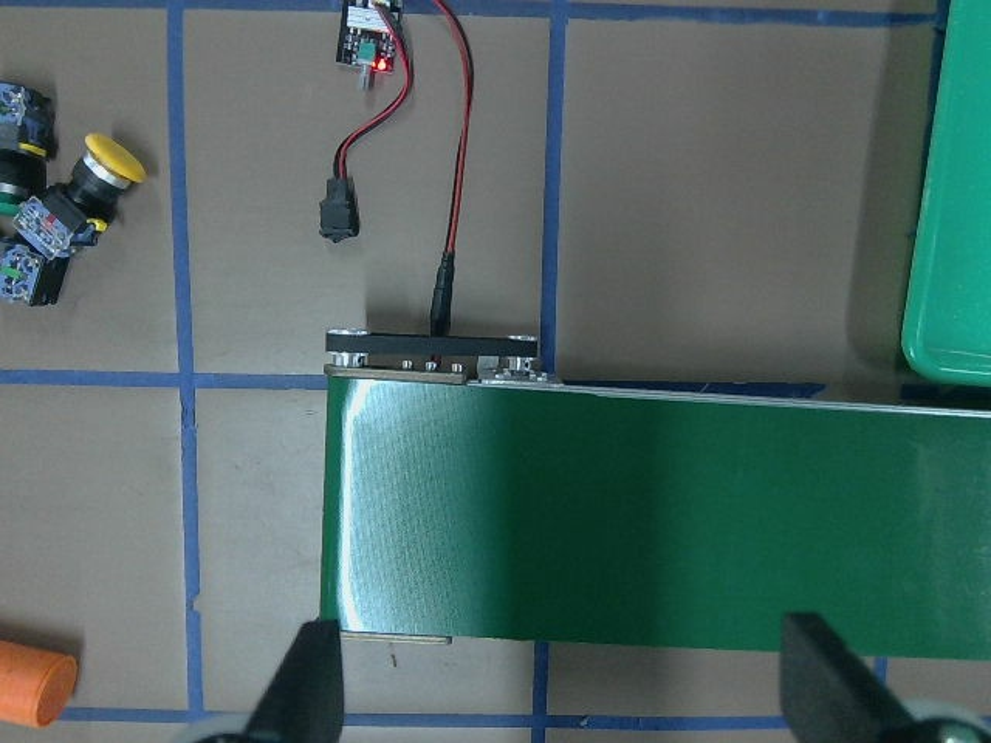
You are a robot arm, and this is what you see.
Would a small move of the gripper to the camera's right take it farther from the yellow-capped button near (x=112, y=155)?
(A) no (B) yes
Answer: (B)
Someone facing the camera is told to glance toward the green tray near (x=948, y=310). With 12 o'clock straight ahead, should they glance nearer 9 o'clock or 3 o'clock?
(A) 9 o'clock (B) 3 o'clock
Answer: (A)
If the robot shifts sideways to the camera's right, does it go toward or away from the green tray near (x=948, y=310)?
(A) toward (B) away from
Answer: (A)
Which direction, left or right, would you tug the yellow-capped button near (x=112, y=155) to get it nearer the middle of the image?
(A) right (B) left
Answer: (A)
